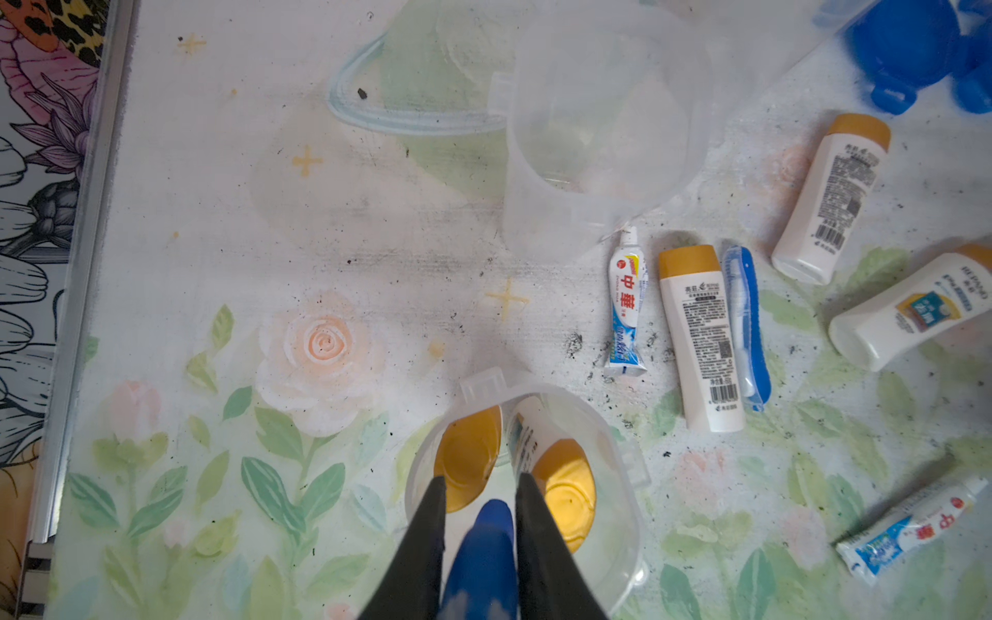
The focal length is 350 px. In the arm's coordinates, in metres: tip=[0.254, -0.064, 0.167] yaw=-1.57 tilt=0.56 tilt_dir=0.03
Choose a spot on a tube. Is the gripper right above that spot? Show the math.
Tube: at (625, 305)
Going straight down, the gripper lands at: (488, 451)
Offset right in the picture ≈ 0.095 m
Offset up in the picture ≈ 0.060 m
Picture right, in the arm's axes = (cos(yaw), sin(yaw)) = (cos(-1.57), sin(-1.57)) = (0.001, -1.000)
Picture up, in the arm's axes = (-sin(yaw), cos(yaw)) = (1.000, 0.001)
Move = offset right × picture right + offset up × picture up = 0.095 × (0.001, -1.000) + 0.060 × (1.000, 0.001) = (0.060, -0.095) m
New position = tip + move = (0.254, -0.064) + (0.060, -0.095) = (0.314, -0.159) m
Distance to move = √(0.060² + (-0.095)²) = 0.112 m
Lined up (within 0.02 m)? 0.112 ≥ 0.02, so no
